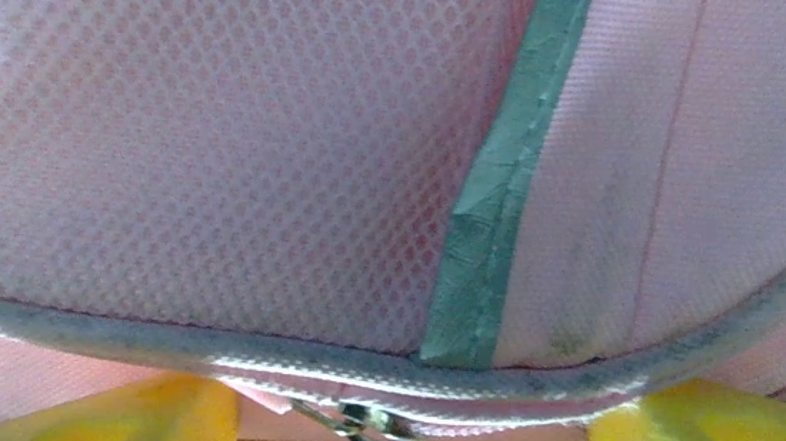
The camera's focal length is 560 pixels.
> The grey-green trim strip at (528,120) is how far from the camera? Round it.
Looks like 0.07 m.
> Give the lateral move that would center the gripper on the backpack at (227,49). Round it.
For the backpack at (227,49): 0.02 m to the left.
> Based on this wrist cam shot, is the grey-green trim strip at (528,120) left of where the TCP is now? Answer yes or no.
No
